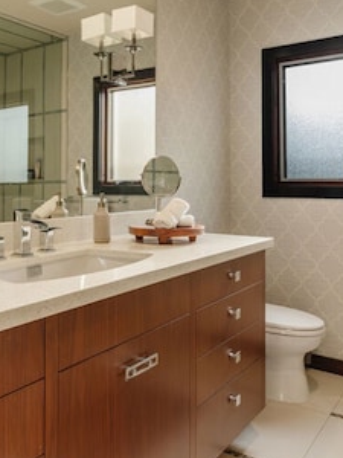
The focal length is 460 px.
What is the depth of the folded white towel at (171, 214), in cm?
206.4
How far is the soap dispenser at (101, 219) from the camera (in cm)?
198.3
